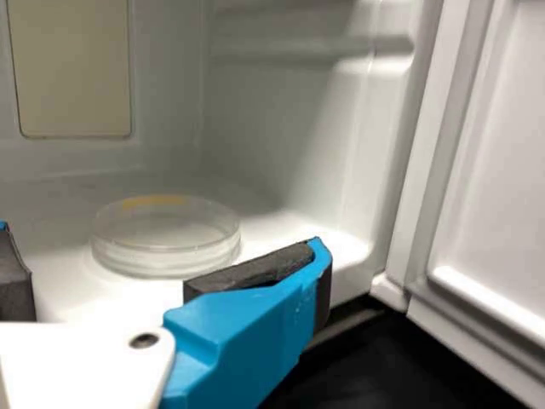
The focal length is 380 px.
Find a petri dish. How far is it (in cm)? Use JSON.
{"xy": [166, 232], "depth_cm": 27.9}
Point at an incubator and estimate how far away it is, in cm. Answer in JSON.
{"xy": [289, 103], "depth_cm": 33.0}
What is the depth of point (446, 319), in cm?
24.1
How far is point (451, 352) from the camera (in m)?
0.289
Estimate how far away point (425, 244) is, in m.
0.252
